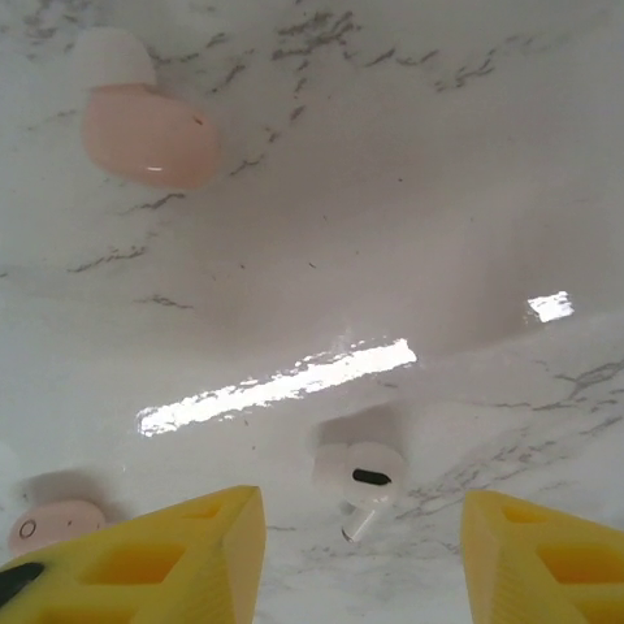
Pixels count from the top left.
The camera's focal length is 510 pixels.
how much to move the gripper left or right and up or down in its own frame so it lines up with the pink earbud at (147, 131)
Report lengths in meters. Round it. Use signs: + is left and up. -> (+0.03, +0.06)
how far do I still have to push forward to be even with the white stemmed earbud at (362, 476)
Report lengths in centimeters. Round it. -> 2
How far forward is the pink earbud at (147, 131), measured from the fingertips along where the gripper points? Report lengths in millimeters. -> 15
